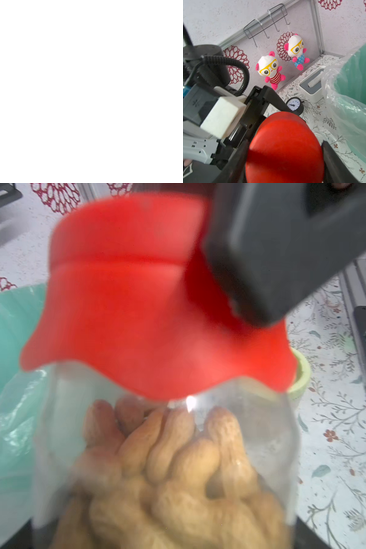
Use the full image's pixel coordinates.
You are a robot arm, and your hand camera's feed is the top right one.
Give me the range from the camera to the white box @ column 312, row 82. ~47.9 centimetres
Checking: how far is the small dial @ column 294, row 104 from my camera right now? ~50.0 centimetres
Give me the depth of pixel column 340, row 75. ~19.2 centimetres
